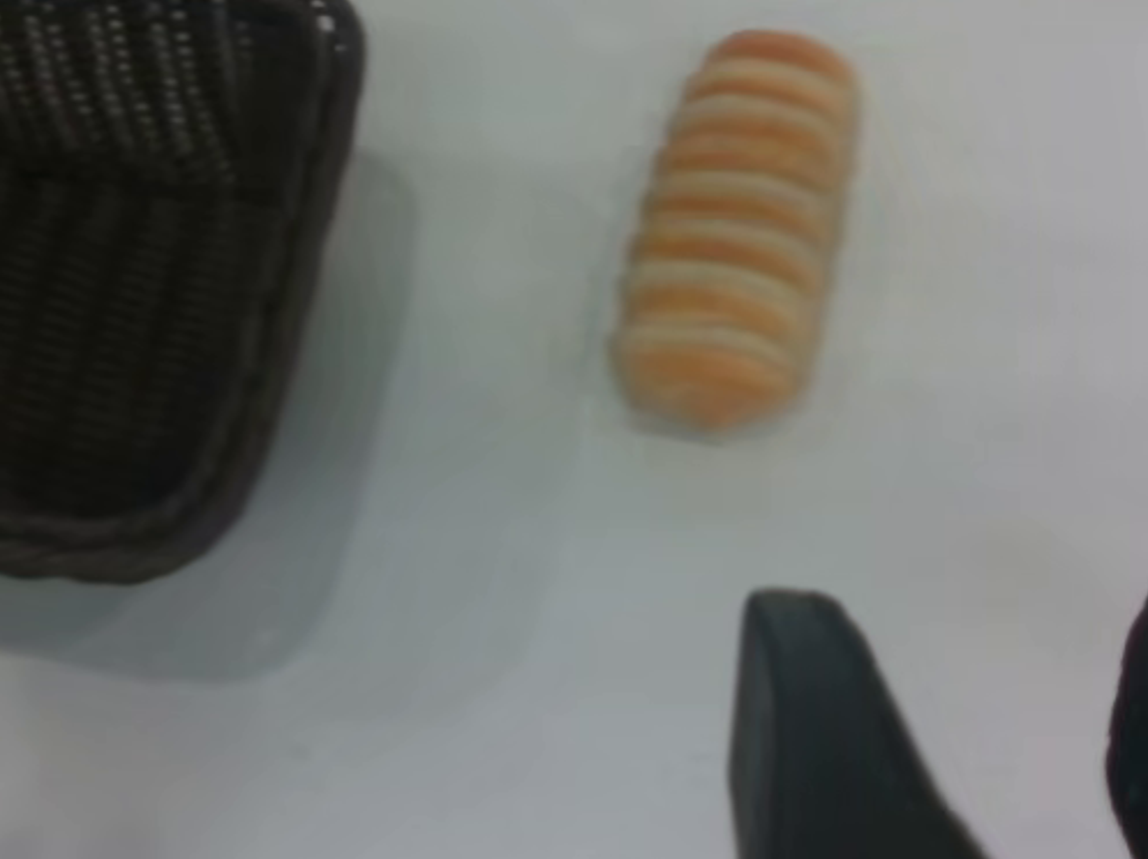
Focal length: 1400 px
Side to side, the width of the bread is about 63 millimeters.
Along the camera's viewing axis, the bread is 440 millimeters out.
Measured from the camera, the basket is 400 millimeters away.
